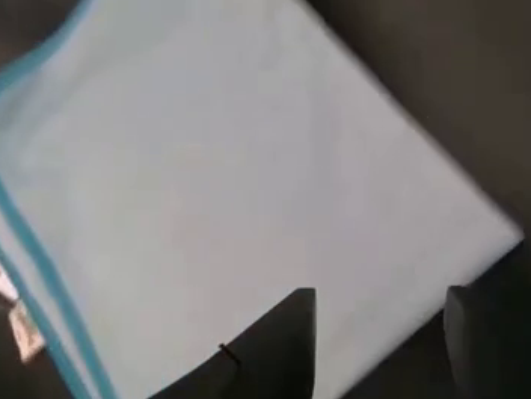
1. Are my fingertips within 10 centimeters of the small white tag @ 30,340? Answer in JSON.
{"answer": false}
